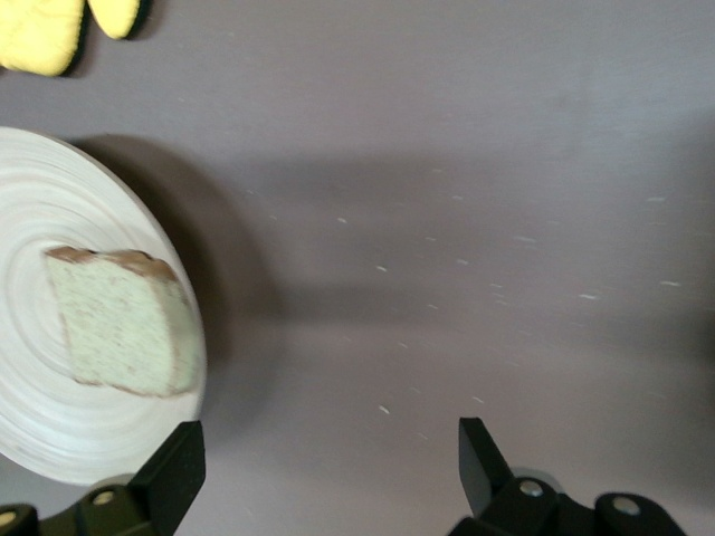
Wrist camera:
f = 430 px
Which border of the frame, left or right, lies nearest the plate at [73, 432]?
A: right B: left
B
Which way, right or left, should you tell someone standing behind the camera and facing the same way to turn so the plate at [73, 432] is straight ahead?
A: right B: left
B
